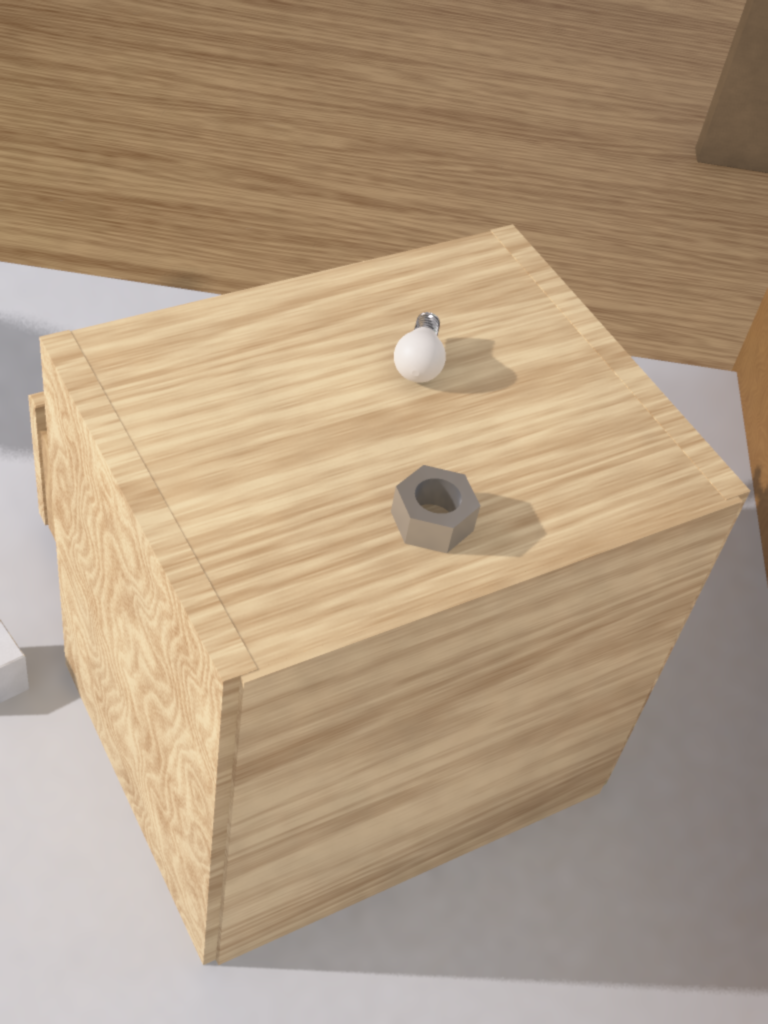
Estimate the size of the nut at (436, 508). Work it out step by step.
True size ≈ 3.6 cm
Edges: (393, 499), (476, 518)
Size in the image = √((476 - 393)² + (518 - 499)²) = 85 px
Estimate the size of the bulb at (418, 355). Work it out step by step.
True size ≈ 2.8 cm
Edges: (403, 376), (438, 331)
Size in the image = √((438 - 403)² + (376 - 331)²) = 57 px
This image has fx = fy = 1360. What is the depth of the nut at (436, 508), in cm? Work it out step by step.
Depth = focal length × true size / size in the image = 1360 × 3.6 / 85 = 57.6 cm
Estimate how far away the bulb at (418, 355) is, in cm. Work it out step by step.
Depth = focal length × true size / size in the image = 1360 × 2.8 / 57 = 66.8 cm
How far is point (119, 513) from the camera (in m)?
0.595
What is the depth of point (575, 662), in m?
0.664
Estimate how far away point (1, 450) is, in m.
0.942
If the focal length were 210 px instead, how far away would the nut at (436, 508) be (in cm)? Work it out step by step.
Depth = focal length × true size / size in the image = 210 × 3.6 / 85 = 8.9 cm
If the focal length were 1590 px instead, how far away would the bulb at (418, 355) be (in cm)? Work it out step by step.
Depth = focal length × true size / size in the image = 1590 × 2.8 / 57 = 78.1 cm
